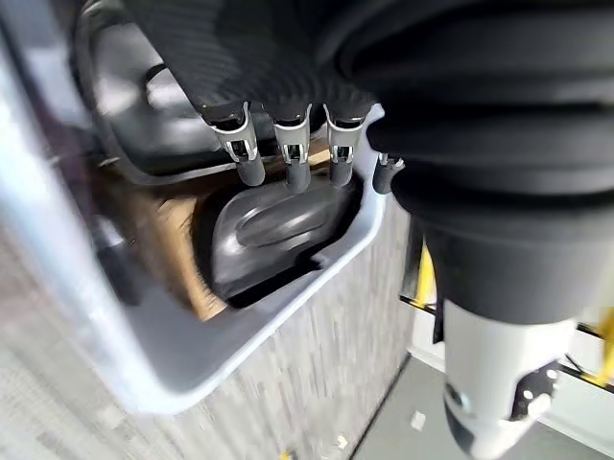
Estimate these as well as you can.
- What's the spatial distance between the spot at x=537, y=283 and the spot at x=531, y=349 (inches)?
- 0.6 in.
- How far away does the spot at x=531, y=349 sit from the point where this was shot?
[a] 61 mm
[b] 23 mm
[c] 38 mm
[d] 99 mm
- a
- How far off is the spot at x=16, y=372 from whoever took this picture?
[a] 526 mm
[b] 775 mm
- a
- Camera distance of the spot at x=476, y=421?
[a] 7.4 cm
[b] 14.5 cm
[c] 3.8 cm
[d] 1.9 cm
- a
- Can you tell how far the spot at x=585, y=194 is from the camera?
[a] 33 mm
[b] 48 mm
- b
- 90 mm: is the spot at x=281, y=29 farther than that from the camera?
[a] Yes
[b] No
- b
